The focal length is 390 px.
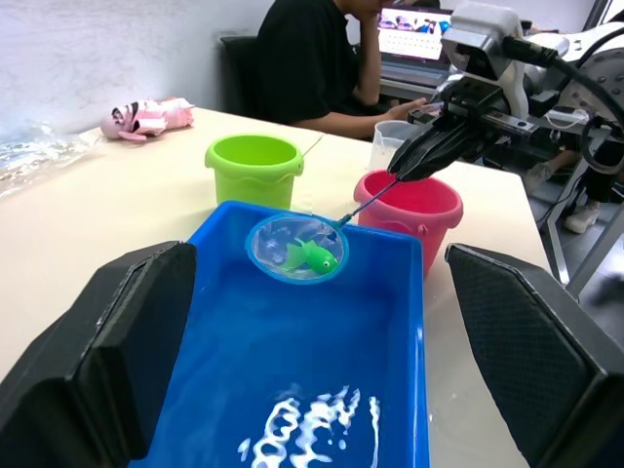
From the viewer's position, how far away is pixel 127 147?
0.666 m

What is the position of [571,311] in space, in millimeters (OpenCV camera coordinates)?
(46, 14, 65)

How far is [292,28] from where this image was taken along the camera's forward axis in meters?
0.991

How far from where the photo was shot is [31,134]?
61.5 cm

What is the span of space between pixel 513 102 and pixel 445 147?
0.202ft

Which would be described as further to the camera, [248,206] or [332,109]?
[332,109]

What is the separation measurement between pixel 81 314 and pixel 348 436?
0.238m

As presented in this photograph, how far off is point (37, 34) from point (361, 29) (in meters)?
0.814

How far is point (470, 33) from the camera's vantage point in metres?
0.267

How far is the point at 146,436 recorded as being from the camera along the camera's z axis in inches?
2.69

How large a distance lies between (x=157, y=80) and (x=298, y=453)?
81.5 cm

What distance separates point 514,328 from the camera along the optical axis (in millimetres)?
71

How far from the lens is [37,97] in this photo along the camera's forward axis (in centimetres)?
61.6

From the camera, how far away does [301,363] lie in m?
0.297

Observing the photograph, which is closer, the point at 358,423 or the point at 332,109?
the point at 358,423

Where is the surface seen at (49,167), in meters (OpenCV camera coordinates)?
(-0.377, -0.093, 0.560)

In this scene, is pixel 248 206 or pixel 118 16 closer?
pixel 248 206
